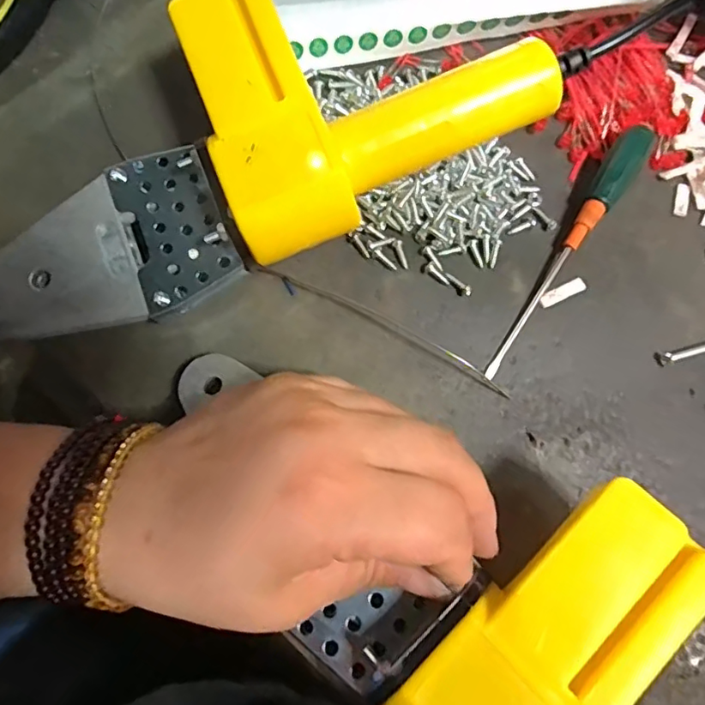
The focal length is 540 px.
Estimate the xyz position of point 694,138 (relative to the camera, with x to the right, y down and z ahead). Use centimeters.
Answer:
(17.7, -11.1, 28.0)

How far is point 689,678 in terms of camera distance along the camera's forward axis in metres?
0.219

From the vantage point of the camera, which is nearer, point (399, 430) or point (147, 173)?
point (399, 430)

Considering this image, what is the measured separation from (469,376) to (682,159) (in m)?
0.165

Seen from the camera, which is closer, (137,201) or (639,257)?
(137,201)

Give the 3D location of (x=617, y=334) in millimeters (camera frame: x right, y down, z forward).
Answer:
(124, -9, 259)

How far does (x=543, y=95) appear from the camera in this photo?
220 millimetres

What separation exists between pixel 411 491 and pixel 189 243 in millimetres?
140

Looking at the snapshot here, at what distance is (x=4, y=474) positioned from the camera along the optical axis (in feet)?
0.569

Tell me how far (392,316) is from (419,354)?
22 millimetres

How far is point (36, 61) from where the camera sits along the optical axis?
0.881ft

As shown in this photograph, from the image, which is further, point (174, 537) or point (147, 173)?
point (147, 173)

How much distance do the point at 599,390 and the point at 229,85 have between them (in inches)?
8.18

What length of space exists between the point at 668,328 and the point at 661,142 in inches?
3.95

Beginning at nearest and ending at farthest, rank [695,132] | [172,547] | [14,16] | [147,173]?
[172,547] → [147,173] → [14,16] → [695,132]

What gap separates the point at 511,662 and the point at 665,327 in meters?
0.171

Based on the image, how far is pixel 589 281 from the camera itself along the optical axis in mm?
263

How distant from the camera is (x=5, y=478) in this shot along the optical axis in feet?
0.568

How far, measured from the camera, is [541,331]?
25.6cm

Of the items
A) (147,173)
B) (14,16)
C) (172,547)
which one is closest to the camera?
(172,547)

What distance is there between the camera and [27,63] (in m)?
0.268

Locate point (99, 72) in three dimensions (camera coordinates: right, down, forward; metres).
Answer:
(-0.131, -0.145, 0.266)

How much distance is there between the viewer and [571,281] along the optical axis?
0.261m
